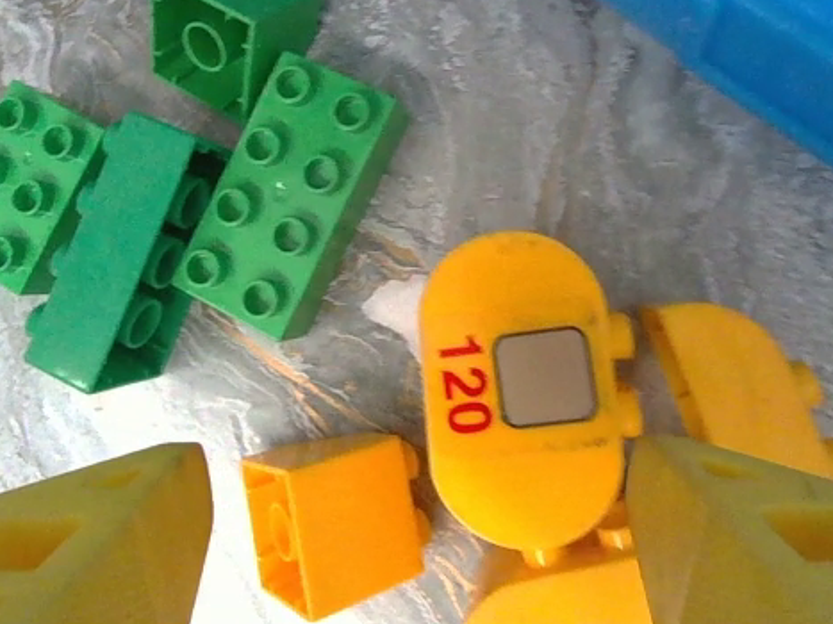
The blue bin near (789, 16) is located 0.09 m from the end effector's fingertips.
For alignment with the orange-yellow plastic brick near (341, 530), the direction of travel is left.
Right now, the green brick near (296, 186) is 0.09 m from the gripper tips.
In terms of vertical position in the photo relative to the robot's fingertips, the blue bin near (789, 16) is further up.
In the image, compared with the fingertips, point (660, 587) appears lower.
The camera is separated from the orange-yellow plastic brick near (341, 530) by 0.15 m.
